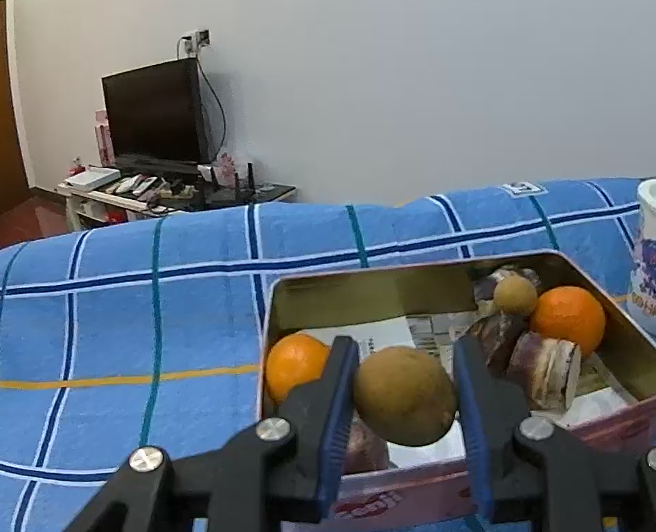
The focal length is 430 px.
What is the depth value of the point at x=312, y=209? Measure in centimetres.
Estimated at 33.5 centimetres.
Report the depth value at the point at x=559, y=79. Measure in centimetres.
Close to 95.3 centimetres.
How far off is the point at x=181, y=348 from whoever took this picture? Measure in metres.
0.283 metres.
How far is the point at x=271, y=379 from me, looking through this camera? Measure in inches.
Somewhere near 7.6 inches.
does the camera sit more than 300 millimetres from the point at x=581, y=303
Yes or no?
no
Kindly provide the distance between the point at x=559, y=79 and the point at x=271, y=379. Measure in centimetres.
Estimated: 114.9 centimetres.
